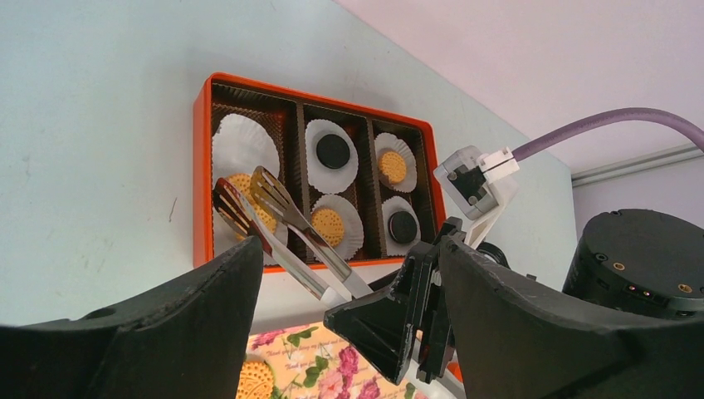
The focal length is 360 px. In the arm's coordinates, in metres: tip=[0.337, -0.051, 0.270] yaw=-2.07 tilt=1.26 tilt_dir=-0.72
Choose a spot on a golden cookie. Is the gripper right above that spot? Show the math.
Golden cookie: at (329, 224)
Going straight down, the gripper lands at: (202, 285)
Gap right in the image ≈ 0.134 m
Gap up in the image ≈ 0.078 m
Image right, in the arm's axes = (cos(yaw), sin(yaw)) = (cos(-2.07), sin(-2.07)) = (-0.479, -0.878)
Image up, in the arm's axes = (-sin(yaw), cos(yaw)) = (0.878, -0.479)
Move = gap right * image right + gap up * image up = 0.134 * (-0.479, -0.878) + 0.078 * (0.878, -0.479) = (0.004, -0.155) m
Goal = tip + move = (0.337, -0.051) + (0.004, -0.155) = (0.341, -0.206) m
Length of the move = sqrt(0.004^2 + (-0.155)^2) = 0.155 m
Lined up (within 0.02 m)? 0.155 >= 0.02, so no
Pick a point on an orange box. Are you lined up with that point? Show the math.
Orange box: at (285, 107)
Going straight down, the gripper lands at: (202, 285)
Gap right in the image ≈ 0.060 m
Gap up in the image ≈ 0.206 m
Image right, in the arm's axes = (cos(yaw), sin(yaw)) = (cos(-2.07), sin(-2.07)) = (-0.479, -0.878)
Image up, in the arm's axes = (-sin(yaw), cos(yaw)) = (0.878, -0.479)
Move = gap right * image right + gap up * image up = 0.060 * (-0.479, -0.878) + 0.206 * (0.878, -0.479) = (0.152, -0.151) m
Goal = tip + move = (0.337, -0.051) + (0.152, -0.151) = (0.489, -0.202) m
Length of the move = sqrt(0.152^2 + (-0.151)^2) = 0.214 m
Lined up (within 0.02 m)? 0.214 >= 0.02, so no
